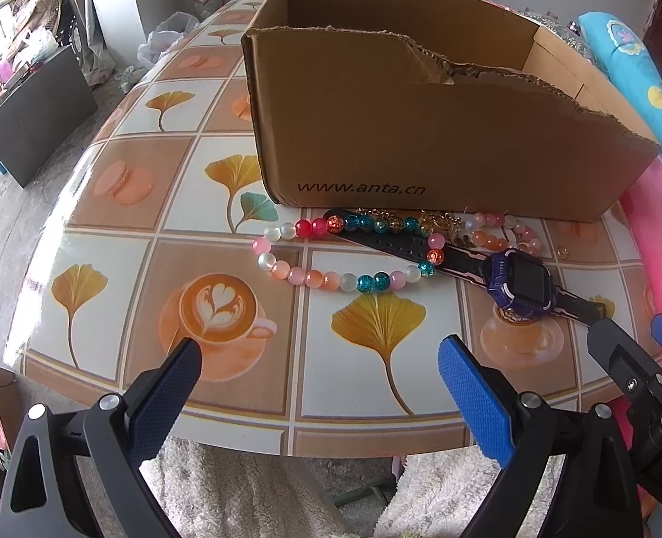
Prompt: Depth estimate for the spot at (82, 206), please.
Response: Maybe 0.170 meters.

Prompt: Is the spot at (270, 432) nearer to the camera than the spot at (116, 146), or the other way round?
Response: The spot at (270, 432), I think.

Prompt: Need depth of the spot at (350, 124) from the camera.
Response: Around 0.125 meters.

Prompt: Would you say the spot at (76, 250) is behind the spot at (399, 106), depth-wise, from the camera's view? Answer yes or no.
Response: Yes.

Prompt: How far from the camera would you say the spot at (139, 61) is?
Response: Estimated at 1.059 meters.

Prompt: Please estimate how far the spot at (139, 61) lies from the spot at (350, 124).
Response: Estimated: 1.738 meters.

